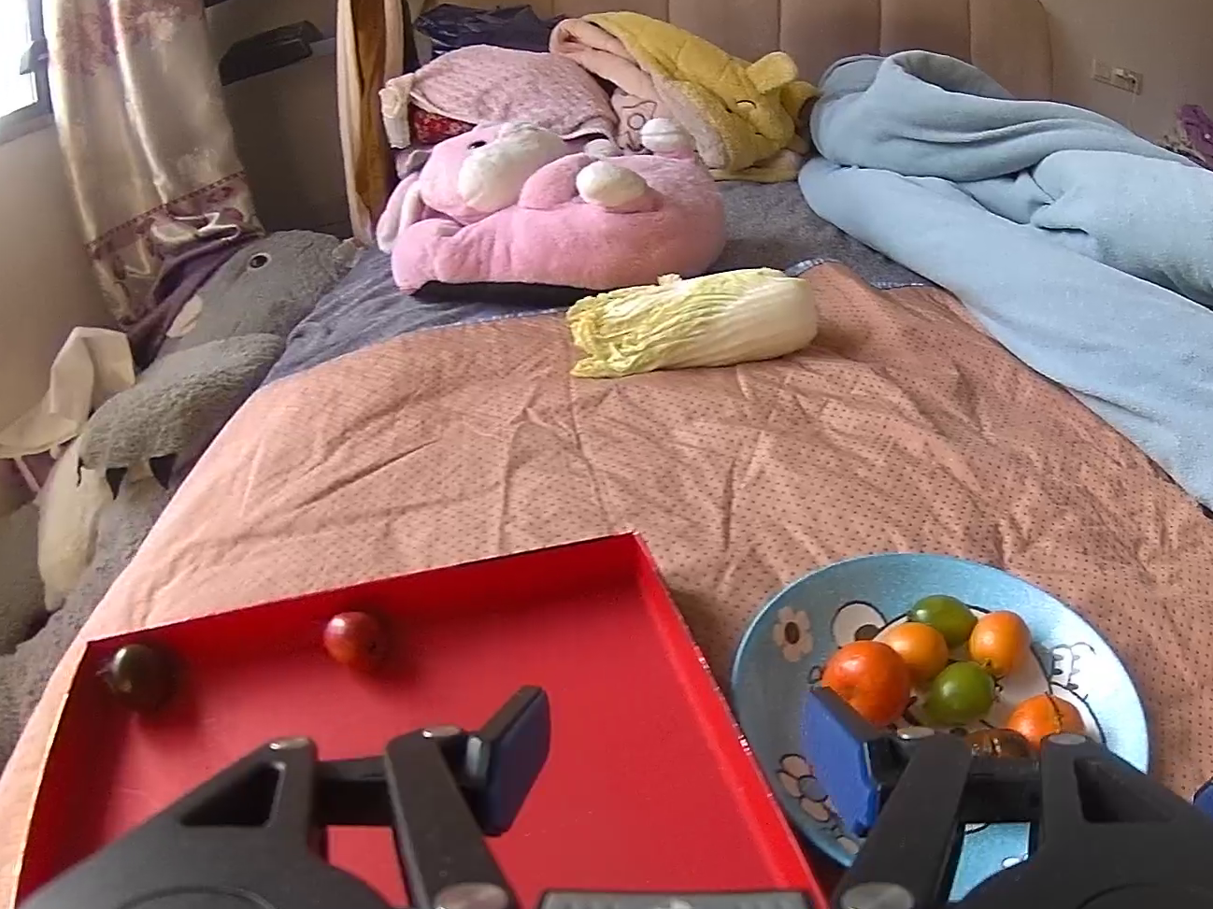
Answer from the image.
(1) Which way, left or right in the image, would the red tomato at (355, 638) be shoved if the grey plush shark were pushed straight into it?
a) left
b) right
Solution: b
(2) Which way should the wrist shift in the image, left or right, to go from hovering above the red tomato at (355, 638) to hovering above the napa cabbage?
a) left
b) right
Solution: b
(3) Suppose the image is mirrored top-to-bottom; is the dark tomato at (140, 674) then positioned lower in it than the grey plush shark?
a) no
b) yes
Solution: a
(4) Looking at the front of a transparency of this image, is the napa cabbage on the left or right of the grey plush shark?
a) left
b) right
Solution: b
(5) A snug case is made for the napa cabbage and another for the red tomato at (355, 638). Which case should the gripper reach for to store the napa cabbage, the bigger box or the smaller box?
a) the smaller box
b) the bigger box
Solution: b
